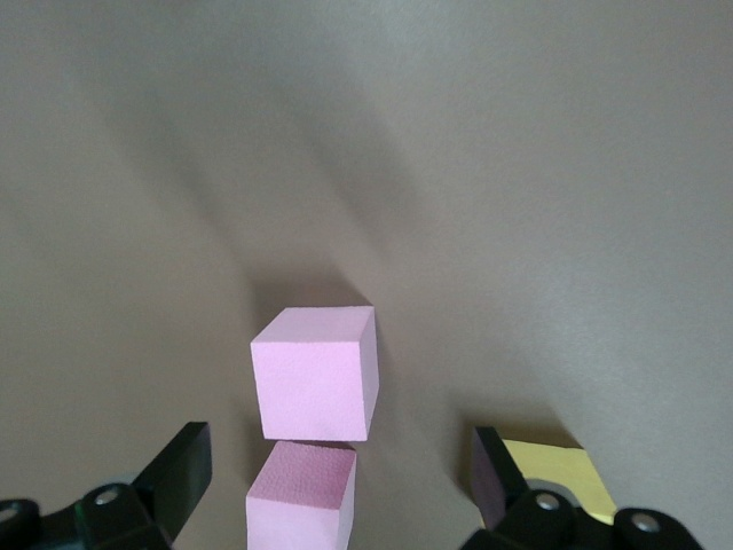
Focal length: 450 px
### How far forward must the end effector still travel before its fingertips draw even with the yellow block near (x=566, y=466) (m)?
0.108 m

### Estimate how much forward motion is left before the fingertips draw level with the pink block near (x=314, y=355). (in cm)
7.4 cm

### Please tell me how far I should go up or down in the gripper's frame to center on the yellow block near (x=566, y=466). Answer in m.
0.065 m down

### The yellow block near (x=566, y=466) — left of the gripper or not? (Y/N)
N

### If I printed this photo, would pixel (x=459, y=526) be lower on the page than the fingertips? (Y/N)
Y

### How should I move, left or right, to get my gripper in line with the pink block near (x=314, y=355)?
Left

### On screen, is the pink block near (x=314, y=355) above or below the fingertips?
Above

